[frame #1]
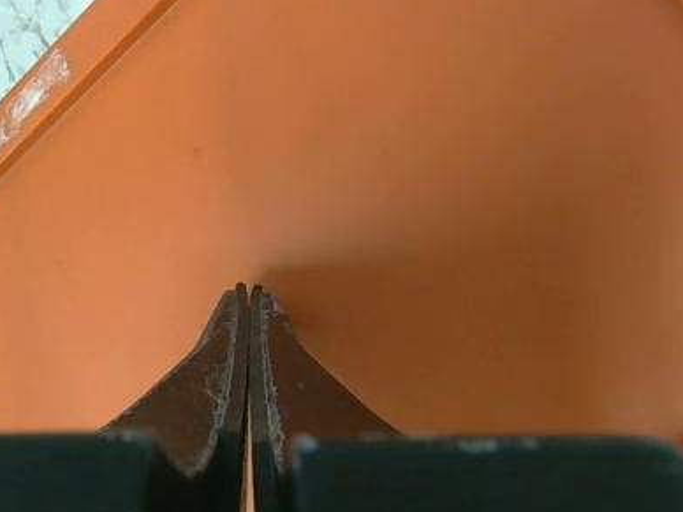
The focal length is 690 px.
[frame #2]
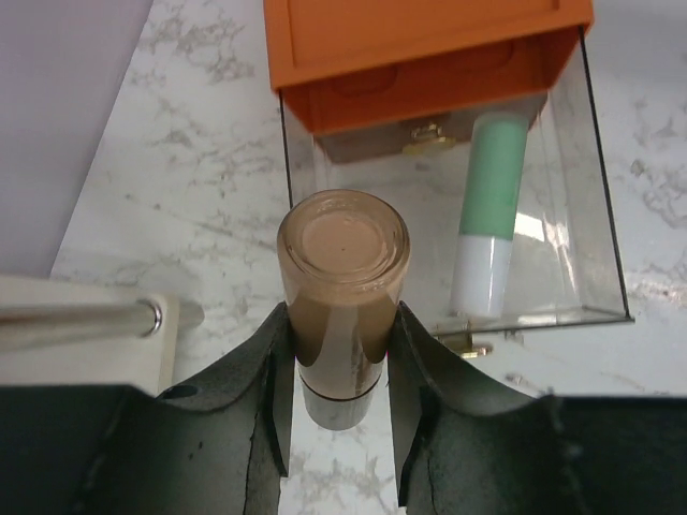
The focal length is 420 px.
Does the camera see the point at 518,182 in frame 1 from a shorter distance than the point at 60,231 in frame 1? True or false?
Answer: True.
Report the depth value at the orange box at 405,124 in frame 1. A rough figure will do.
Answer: Looking through the camera, the orange box at 405,124 in frame 1 is about 0.14 metres away.
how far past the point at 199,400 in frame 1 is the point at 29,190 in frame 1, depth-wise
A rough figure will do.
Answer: Along the depth axis, the point at 29,190 in frame 1 lies beyond the point at 199,400 in frame 1 by 0.08 metres.
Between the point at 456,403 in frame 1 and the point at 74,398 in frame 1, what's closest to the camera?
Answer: Comparing the point at 456,403 in frame 1 with the point at 74,398 in frame 1, the nearer to the camera is the point at 456,403 in frame 1.
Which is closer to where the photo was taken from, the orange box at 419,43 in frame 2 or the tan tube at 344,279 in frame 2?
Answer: Of the tan tube at 344,279 in frame 2 and the orange box at 419,43 in frame 2, the one nearer the lens is the tan tube.
